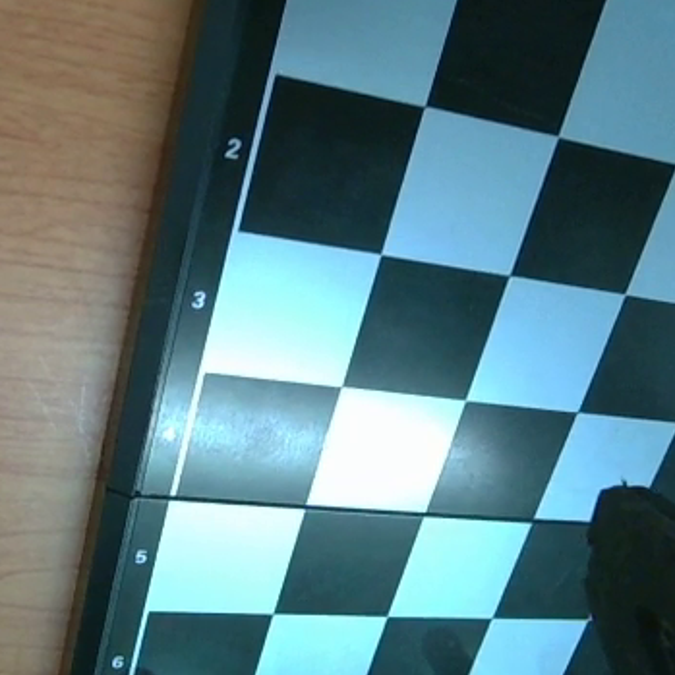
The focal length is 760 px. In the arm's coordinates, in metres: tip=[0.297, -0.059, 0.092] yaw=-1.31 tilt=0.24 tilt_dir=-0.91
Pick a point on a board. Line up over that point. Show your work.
Board: pixel (505, 238)
Spot straight below the gripper: (169, 325)
Gap right in the picture ≈ 0.074 m
Gap up in the picture ≈ 0.014 m
Picture right, in the arm's axes = (cos(yaw), sin(yaw)) = (cos(-1.31), sin(-1.31)) = (0.258, -0.966)
Picture up, in the arm's axes = (-sin(yaw), cos(yaw)) = (0.966, 0.258)
Move = gap right × picture right + gap up × picture up = 0.074 × (0.258, -0.966) + 0.014 × (0.966, 0.258) = (0.033, -0.068) m
New position = tip + move = (0.297, -0.059) + (0.033, -0.068) = (0.330, -0.127) m
Length of the move = √(0.033² + (-0.068)²) = 0.076 m
Already lined up (within 0.02 m)? 0.076 ≥ 0.02, so no
